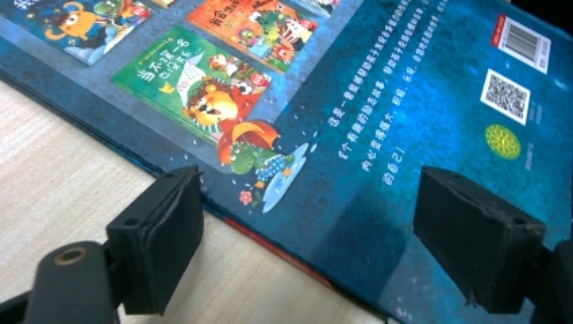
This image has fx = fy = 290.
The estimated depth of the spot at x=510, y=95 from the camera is 14.6 cm.
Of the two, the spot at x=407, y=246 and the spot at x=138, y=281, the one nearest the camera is the spot at x=138, y=281.
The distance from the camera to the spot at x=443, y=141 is 12.7 cm.
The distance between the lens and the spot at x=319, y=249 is 9.5 cm.
